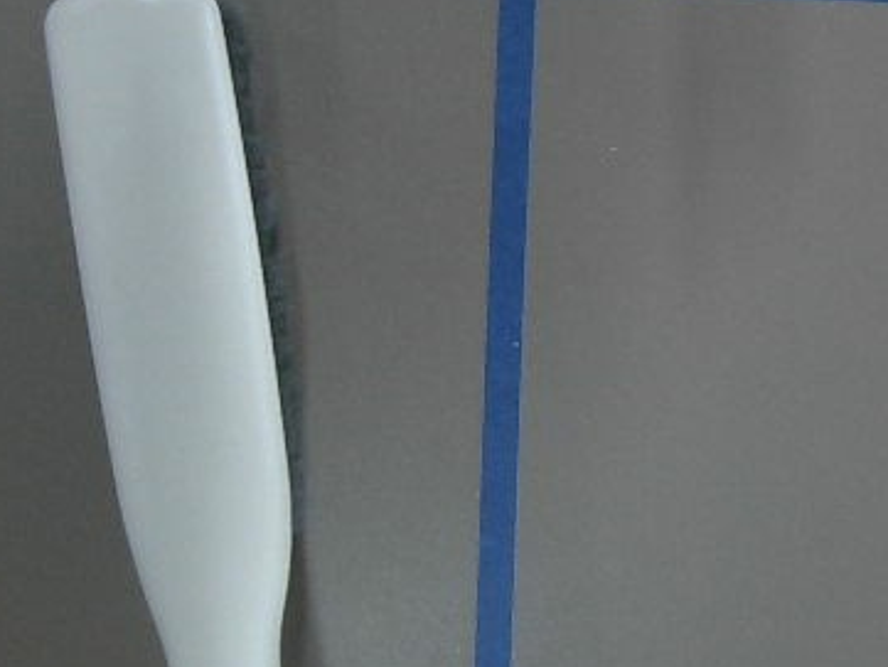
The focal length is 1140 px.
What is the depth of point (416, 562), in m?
0.317
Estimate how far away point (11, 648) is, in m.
0.306
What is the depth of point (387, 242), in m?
0.311
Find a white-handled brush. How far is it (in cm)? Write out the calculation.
Location: (138, 57)
Opposite edges: (107, 431), (280, 404)
Size in pixels = √((280 - 107)² + (431 - 404)²) = 175 px
True size ≈ 4.3 cm
Distance = focal length · true size / size in pixels = 1140 · 4.3 / 175 = 28.0 cm
